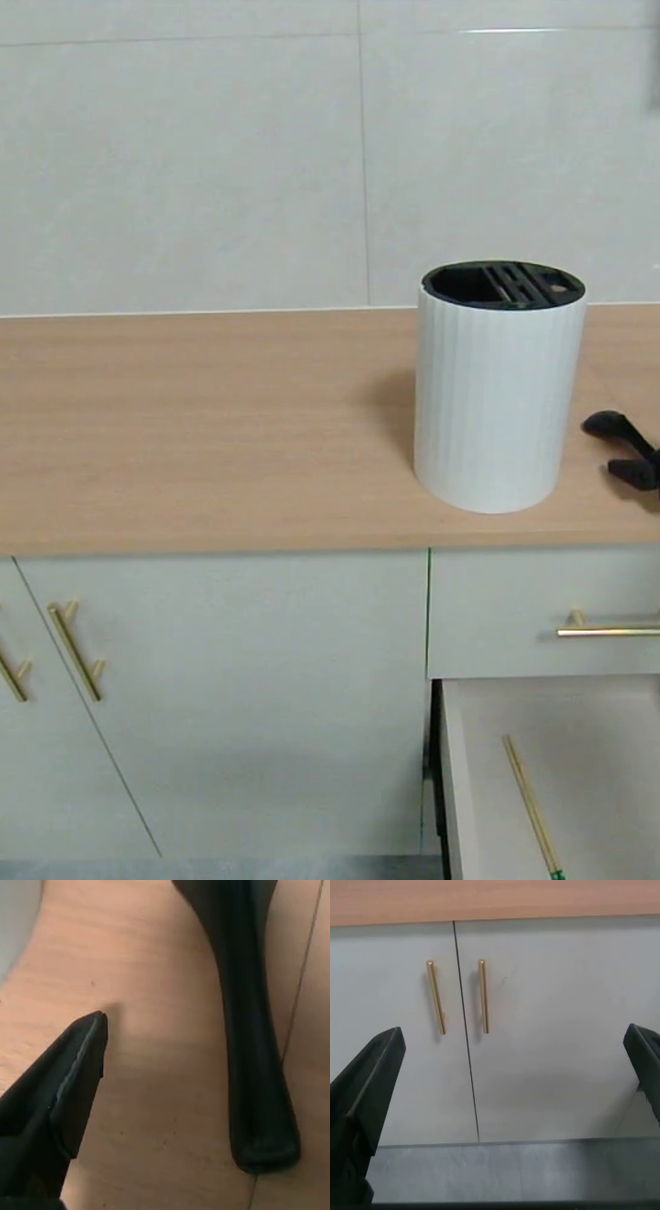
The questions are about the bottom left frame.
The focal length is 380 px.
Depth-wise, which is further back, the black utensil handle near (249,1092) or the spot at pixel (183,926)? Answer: spot at pixel (183,926)
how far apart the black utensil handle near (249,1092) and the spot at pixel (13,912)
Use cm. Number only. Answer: 13.4
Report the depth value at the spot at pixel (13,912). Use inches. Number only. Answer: 7.0
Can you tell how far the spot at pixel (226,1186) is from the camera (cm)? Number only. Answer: 12.7
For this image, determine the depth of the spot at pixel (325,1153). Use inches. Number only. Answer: 4.8
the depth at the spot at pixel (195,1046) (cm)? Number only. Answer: 15.1
